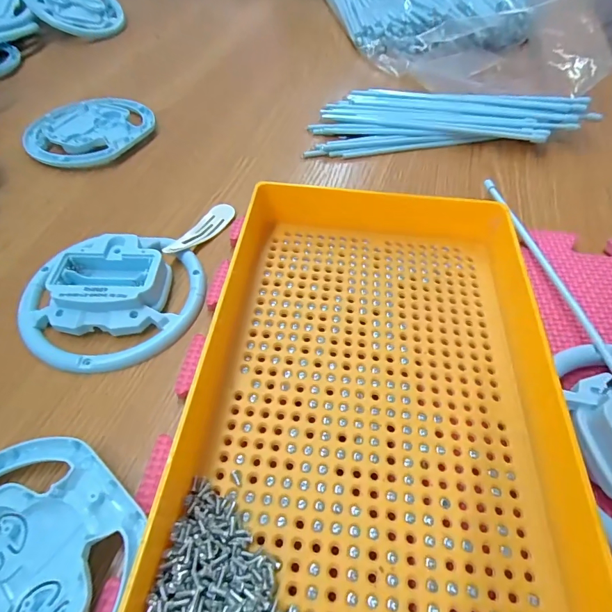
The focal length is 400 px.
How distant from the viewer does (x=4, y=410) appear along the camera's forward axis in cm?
20.1

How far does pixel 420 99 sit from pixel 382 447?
13.32 inches

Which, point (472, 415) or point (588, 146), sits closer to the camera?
point (472, 415)

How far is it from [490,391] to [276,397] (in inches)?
3.97

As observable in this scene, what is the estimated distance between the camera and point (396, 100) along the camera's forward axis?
0.380m

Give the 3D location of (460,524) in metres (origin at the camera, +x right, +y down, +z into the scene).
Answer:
(0.059, 0.084, 0.156)

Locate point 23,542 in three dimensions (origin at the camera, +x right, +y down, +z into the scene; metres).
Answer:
(-0.114, 0.095, 0.163)

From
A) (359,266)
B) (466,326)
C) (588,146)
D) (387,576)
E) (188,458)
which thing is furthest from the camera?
(588,146)

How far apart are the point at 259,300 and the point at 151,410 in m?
0.079

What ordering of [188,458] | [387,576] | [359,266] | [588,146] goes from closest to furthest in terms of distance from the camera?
[387,576] < [188,458] < [359,266] < [588,146]

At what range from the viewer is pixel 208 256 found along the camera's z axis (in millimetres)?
269

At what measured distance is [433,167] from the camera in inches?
13.36

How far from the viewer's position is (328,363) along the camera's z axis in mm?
199

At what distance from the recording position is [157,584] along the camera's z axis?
13.2cm

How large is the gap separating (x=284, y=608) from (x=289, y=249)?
17.6cm

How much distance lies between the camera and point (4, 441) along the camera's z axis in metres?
0.191

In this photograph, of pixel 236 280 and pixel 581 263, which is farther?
pixel 581 263

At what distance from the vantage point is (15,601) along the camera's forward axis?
0.150 metres

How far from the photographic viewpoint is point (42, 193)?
1.004ft

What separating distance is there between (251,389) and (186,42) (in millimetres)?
517

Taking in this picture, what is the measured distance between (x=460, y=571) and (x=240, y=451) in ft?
0.310

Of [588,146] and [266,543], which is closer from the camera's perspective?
[266,543]

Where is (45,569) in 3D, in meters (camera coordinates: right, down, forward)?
(-0.100, 0.102, 0.156)
